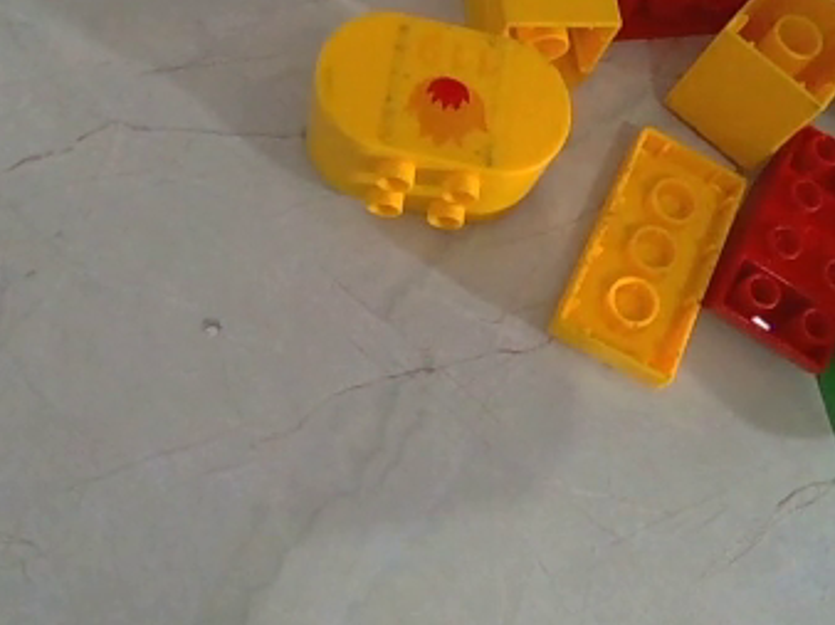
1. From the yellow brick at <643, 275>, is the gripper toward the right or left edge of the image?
Left.
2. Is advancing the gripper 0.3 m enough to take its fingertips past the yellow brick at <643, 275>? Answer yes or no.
Yes.
